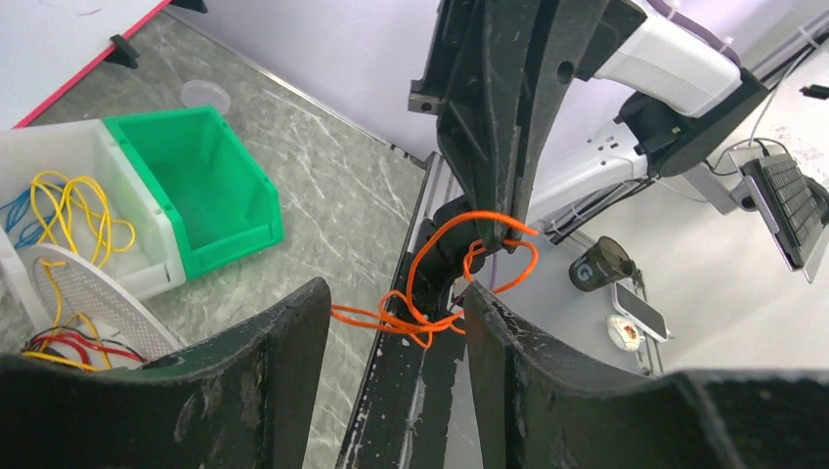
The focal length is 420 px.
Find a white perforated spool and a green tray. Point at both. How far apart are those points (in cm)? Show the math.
White perforated spool: at (93, 295), depth: about 26.3 cm
Green tray: at (211, 188), depth: about 53.4 cm
Offset in the image plane: about 11.4 cm
Depth offset = 53.4 - 26.3 = 27.1 cm
Straight-line distance = sqrt(offset in the image plane^2 + depth offset^2) = sqrt(11.4^2 + 27.1^2) = 29.4 cm
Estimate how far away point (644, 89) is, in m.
0.371
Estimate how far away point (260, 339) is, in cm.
9.0
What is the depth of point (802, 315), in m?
1.141
